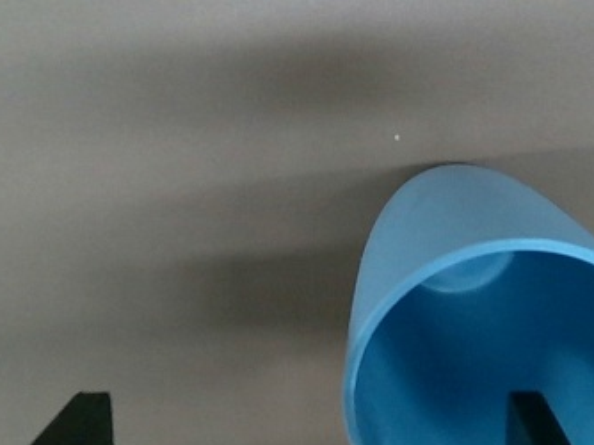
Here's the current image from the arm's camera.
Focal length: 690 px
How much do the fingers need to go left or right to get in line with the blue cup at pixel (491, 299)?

Right by 6.1 centimeters

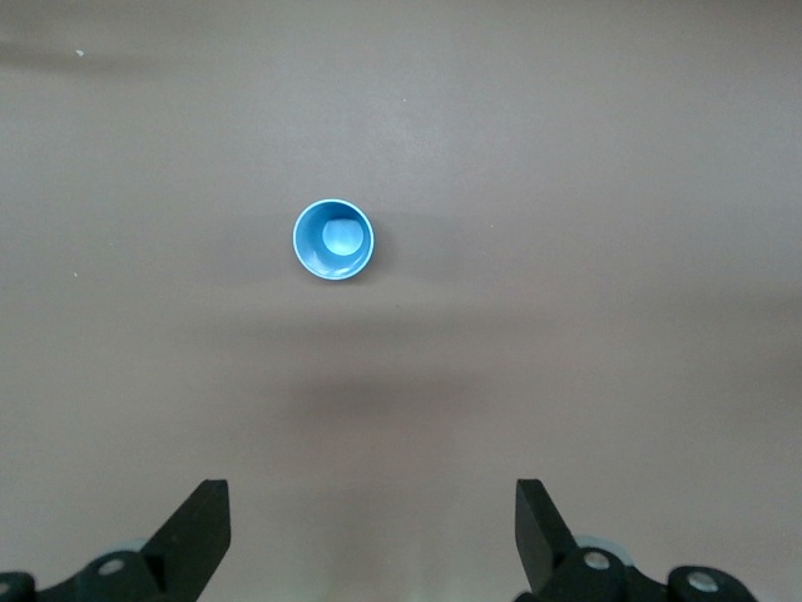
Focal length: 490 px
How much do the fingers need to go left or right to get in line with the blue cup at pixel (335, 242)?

Left by 7.4 centimeters

